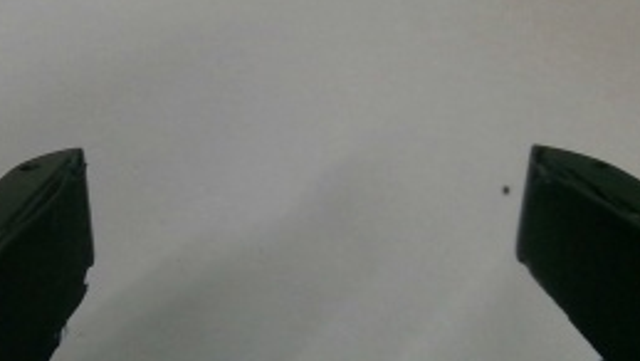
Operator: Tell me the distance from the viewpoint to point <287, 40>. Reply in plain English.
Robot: Seen from the camera, point <287, 40> lies at a depth of 179 millimetres.
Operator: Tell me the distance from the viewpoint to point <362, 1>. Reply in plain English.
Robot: Seen from the camera, point <362, 1> lies at a depth of 196 millimetres.
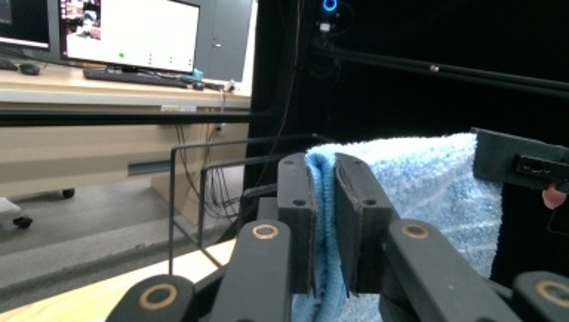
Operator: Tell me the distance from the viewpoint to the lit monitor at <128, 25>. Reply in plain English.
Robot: Seen from the camera, the lit monitor at <128, 25> lies at a depth of 1525 millimetres.
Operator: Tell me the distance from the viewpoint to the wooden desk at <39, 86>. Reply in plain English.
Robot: Seen from the camera, the wooden desk at <39, 86> lies at a depth of 1106 millimetres.
